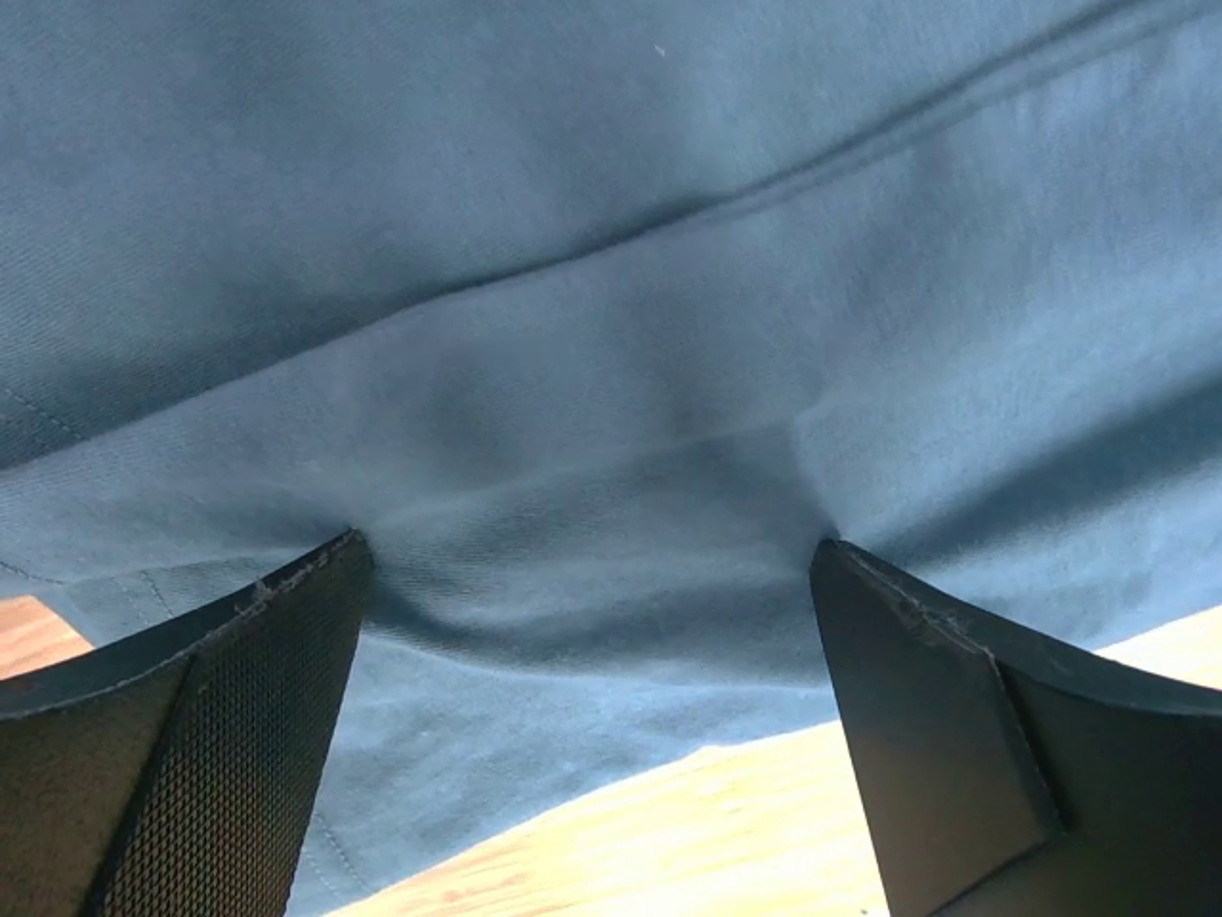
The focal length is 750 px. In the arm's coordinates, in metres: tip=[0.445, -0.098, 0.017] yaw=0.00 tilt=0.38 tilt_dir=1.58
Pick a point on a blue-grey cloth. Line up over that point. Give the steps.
Blue-grey cloth: at (604, 304)
Where the gripper would land: (595, 554)
Offset right in the image ≈ 0.002 m
Offset up in the image ≈ 0.051 m
Image right, in the arm's axes = (cos(yaw), sin(yaw)) = (cos(0.00), sin(0.00)) = (1.000, 0.000)
Image up, in the arm's axes = (-sin(yaw), cos(yaw)) = (0.000, 1.000)
Move = offset right * image right + offset up * image up = 0.002 * (1.000, 0.000) + 0.051 * (0.000, 1.000) = (0.002, 0.051) m
Target = tip + move = (0.445, -0.098) + (0.002, 0.051) = (0.447, -0.047) m
Length of the move = sqrt(0.002^2 + 0.051^2) = 0.051 m
Already lined up (within 0.02 m)? 0.051 >= 0.02, so no
